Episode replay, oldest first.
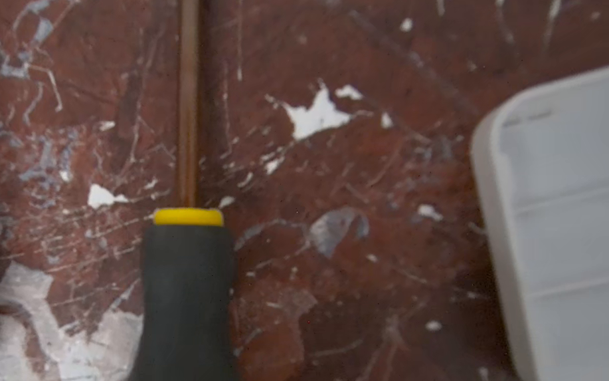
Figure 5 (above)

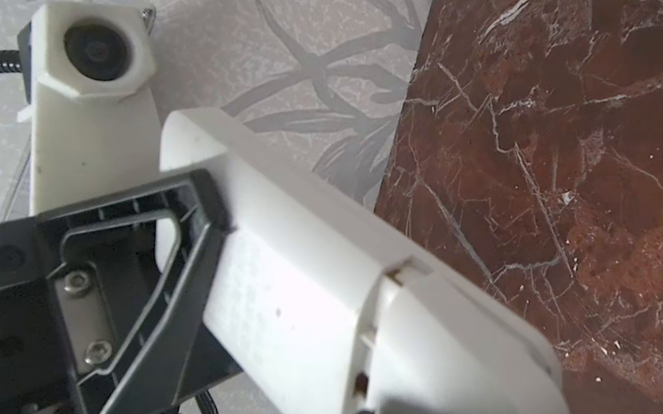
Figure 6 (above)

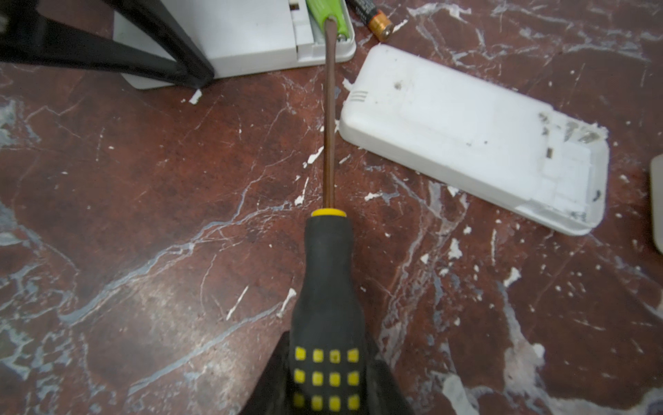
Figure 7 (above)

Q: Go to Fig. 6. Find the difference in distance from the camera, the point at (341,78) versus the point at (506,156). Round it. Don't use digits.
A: thirty-one centimetres
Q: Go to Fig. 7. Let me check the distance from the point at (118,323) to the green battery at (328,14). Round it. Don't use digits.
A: seventeen centimetres
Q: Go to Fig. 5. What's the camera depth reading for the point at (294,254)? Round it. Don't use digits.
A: ten centimetres
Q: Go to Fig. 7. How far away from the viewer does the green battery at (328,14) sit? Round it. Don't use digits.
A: twelve centimetres
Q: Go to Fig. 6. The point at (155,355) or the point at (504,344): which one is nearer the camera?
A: the point at (504,344)
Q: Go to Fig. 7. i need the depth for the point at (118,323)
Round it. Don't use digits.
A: ten centimetres
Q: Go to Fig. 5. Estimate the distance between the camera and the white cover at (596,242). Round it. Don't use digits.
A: ten centimetres
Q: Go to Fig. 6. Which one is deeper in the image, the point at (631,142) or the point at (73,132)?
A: the point at (631,142)
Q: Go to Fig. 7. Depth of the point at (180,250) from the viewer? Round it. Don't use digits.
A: eleven centimetres
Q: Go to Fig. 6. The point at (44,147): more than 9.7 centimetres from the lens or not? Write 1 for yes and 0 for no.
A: 1
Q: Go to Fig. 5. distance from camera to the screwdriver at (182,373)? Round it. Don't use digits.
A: eight centimetres
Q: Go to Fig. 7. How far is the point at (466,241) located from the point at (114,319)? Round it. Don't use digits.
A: sixteen centimetres
